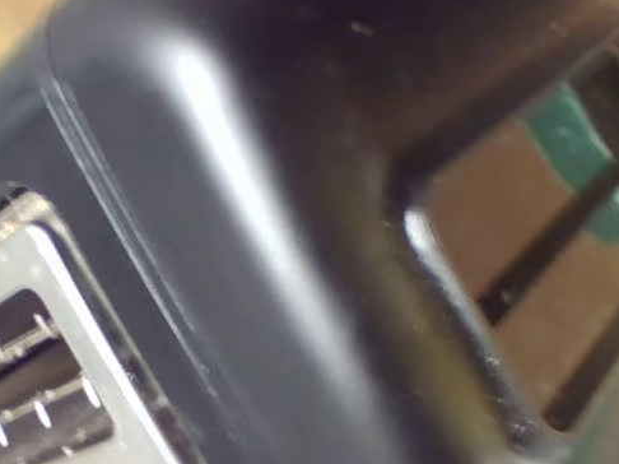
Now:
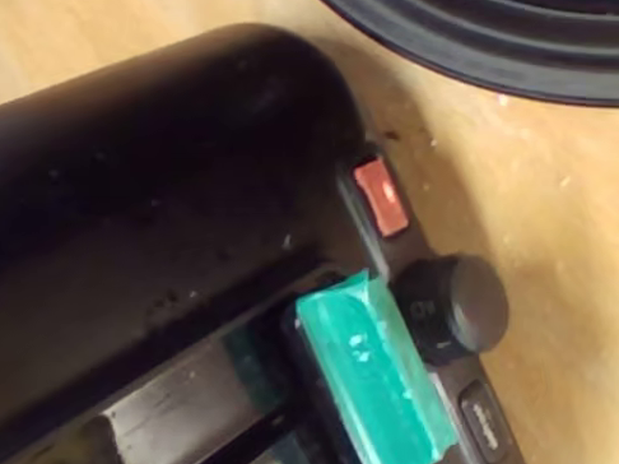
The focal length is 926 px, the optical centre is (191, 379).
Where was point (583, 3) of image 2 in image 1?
out of view
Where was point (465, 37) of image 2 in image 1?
out of view
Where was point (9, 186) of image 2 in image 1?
out of view
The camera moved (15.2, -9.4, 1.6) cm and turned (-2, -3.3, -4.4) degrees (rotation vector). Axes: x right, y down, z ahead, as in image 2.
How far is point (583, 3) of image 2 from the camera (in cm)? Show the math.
Same point in image 1: out of view, so can't triangulate
Depth by eye ≈ 30.7 cm
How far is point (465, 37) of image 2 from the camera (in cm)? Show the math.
Same point in image 1: out of view, so can't triangulate
Depth by eye ≈ 33.0 cm
